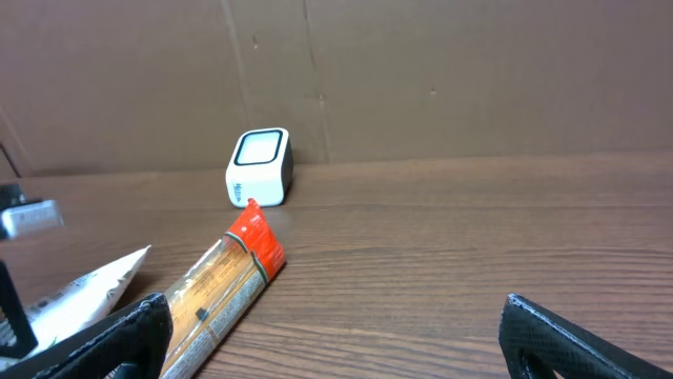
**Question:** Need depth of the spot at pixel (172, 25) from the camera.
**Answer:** ~61.5 cm

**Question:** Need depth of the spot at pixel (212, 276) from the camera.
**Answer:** ~30.7 cm

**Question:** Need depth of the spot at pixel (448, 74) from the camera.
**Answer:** ~55.0 cm

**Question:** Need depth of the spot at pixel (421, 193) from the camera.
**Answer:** ~50.9 cm

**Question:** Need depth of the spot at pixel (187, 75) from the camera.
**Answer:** ~65.3 cm

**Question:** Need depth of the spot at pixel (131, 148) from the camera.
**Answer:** ~76.4 cm

